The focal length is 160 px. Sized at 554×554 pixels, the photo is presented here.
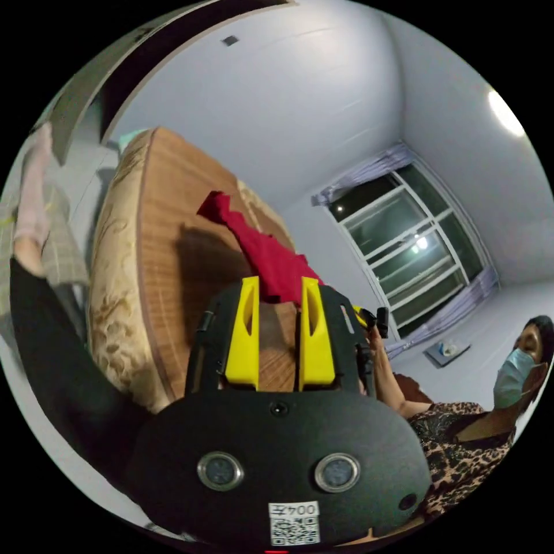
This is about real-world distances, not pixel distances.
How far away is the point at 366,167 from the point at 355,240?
143.7 cm

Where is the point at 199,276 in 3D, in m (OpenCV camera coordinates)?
(-0.243, -0.017, 0.461)

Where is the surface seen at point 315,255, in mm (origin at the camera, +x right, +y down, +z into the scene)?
(617, -440, 2662)

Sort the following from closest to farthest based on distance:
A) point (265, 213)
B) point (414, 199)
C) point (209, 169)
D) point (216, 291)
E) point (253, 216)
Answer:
point (216, 291) < point (209, 169) < point (253, 216) < point (265, 213) < point (414, 199)

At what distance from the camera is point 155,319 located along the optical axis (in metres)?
0.282

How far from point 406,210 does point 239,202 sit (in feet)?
9.262

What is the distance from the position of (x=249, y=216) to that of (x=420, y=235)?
2.768 m

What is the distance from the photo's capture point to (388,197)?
2.273 metres

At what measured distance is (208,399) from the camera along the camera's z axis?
1.85 inches

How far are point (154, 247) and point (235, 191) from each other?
3.231ft

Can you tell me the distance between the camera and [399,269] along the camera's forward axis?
2.185m

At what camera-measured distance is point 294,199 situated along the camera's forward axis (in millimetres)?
2785

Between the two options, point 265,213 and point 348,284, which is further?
point 348,284

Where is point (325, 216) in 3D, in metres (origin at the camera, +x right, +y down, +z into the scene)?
(0.808, -1.148, 2.657)

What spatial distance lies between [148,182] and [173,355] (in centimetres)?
57.0

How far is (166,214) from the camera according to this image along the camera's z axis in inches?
17.10

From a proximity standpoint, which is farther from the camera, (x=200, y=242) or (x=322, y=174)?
(x=322, y=174)

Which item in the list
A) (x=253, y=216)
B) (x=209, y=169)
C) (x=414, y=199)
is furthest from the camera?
(x=414, y=199)

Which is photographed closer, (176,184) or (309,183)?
(176,184)

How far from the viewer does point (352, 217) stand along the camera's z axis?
253.2 cm

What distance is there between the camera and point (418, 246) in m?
2.061

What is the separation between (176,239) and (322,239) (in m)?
2.522

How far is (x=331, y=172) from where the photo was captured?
241.3cm
